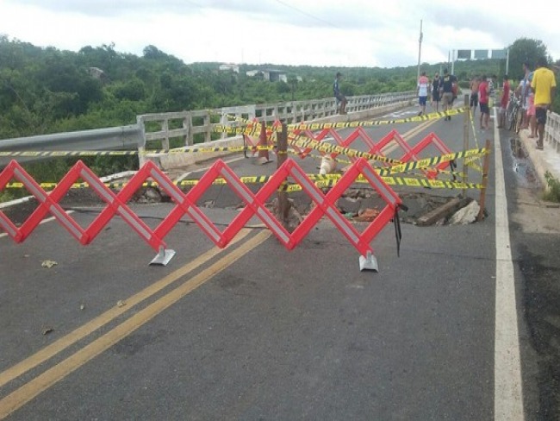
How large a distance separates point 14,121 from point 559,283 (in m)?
22.7

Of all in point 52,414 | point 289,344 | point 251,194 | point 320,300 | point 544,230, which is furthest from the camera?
point 544,230

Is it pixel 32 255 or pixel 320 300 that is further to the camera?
pixel 32 255

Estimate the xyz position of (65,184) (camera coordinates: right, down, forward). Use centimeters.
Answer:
(-235, -29, 596)

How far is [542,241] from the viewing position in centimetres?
638

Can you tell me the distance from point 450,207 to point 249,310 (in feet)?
13.8

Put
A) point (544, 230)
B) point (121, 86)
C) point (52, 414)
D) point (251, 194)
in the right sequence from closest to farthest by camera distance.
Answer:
point (52, 414) < point (251, 194) < point (544, 230) < point (121, 86)

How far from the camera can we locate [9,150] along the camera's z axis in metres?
7.94

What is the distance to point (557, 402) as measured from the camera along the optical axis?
10.5ft

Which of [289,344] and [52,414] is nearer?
[52,414]

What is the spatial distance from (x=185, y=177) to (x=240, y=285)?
237 inches

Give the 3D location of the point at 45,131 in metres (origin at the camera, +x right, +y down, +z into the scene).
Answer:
(-7.20, -2.42, 16.75)

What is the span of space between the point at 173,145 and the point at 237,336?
55.8 ft

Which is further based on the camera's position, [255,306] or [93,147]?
[93,147]

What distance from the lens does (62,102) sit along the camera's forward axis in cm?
3222

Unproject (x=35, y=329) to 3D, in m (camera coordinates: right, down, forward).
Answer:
(-1.90, 0.92, 4.26)

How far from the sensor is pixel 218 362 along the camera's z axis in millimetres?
3711

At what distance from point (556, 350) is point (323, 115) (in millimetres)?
24345

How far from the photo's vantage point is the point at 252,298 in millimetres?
4824

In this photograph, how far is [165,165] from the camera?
466 inches

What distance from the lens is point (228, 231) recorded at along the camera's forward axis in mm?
5820

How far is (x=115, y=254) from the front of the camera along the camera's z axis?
611 cm

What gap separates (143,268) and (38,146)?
396 cm
